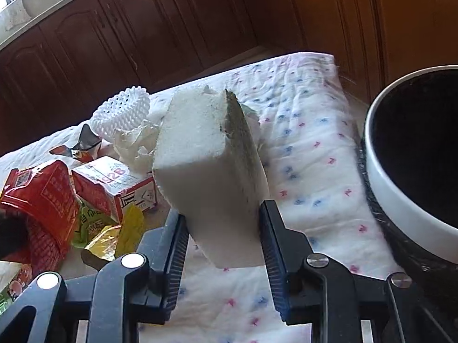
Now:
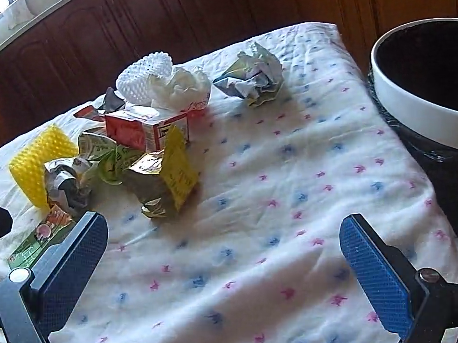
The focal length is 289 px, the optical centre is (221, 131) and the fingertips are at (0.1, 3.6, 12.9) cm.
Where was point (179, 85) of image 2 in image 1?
[145, 146]
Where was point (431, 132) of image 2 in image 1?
[419, 237]
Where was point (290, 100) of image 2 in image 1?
[268, 167]
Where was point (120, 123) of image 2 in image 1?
[85, 182]
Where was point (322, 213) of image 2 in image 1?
[279, 325]
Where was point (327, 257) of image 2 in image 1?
out of view
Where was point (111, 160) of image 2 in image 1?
[77, 220]
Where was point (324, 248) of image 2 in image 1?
out of view
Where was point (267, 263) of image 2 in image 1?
out of view
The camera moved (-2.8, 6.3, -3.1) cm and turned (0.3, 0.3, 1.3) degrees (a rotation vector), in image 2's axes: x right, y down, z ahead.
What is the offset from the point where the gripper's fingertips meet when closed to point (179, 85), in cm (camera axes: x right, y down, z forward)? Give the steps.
Match in image 1: (145, 146)
Lens distortion: small
With the camera's turn undone = (145, 146) rotated by (-0.3, -0.3, -1.3) degrees = (144, 149)
Shift in y = 149 − 85 = 64 px
Pixels from centre = 149 − 131 = 18 px
Depth = (focal length × move down − pixels from centre × move ahead) / shift = (289 × 6.3 − 18 × (-3.1)) / 64 = (1820.7 − (-55.8)) / 64 = 1876.5 / 64 = 29.3 cm
Right of the camera = (x − centre x) × depth / focal length = (179 − 221) × 29.3 / 289 = -4.3 cm
Down from the camera = (y − centre y) × depth / focal length = (85 − 131) × 29.3 / 289 = -4.7 cm
From the fingertips = (right, down, depth) − fingertips = (-4.3, -4.7, 29.3) − (0.1, 3.6, 12.9) = (-4.4, -8.3, 16.4) cm
If I closed now, would that point be between the fingertips? no
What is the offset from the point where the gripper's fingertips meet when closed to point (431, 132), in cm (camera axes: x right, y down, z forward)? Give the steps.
Match in image 1: (419, 237)
Lens distortion: too large to triangulate
Estimated depth ≈ 16.6 cm
Right of the camera ≈ 15.0 cm
Down from the camera ≈ 0.0 cm
From the fingertips = (right, down, depth) − fingertips = (15.0, 0.0, 16.6) − (0.1, 3.6, 12.9) = (14.9, -3.6, 3.7) cm
If I closed now, would that point be between the fingertips? no
